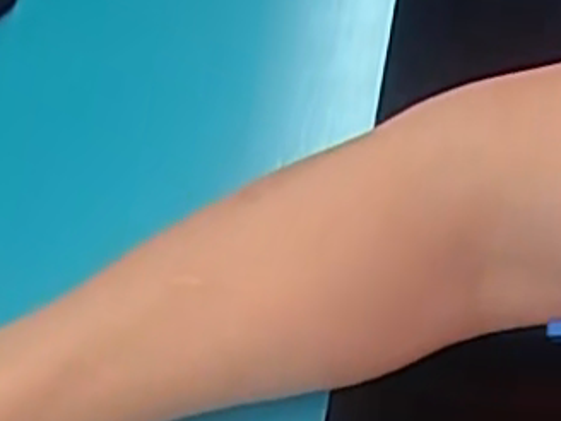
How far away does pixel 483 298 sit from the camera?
36.5 centimetres

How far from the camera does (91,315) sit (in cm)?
39.2

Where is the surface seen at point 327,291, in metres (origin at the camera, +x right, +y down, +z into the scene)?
(0.017, 0.029, 0.373)

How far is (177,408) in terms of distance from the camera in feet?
1.27

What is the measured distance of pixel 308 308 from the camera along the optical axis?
1.229 feet

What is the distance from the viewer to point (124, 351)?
381 millimetres

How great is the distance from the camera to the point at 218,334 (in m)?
0.38

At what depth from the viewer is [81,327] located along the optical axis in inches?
15.38

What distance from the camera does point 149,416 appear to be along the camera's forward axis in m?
0.39

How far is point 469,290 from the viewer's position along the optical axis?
0.36 m
